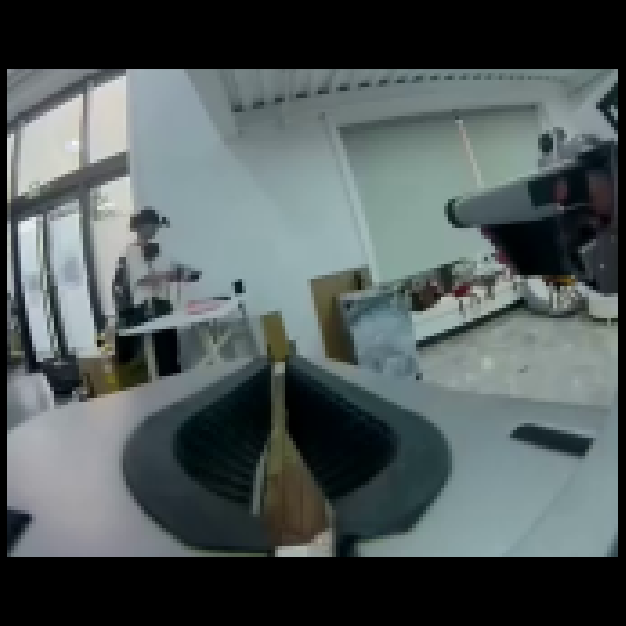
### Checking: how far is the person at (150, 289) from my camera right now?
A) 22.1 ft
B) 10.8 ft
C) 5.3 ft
C

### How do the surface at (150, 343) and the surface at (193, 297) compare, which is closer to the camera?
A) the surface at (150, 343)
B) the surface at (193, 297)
A

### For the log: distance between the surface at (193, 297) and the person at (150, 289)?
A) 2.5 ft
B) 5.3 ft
A

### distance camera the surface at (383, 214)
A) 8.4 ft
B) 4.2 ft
A

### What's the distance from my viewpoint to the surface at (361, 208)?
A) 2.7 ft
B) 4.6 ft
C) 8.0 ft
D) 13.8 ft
C

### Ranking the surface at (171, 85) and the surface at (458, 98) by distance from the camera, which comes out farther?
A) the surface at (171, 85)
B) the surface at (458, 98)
B

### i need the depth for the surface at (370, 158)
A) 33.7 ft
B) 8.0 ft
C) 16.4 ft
B

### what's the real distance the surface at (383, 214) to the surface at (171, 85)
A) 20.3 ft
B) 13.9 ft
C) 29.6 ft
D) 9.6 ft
D

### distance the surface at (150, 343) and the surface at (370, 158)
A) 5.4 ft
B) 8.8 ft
B

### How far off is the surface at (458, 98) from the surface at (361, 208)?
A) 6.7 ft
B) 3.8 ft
A

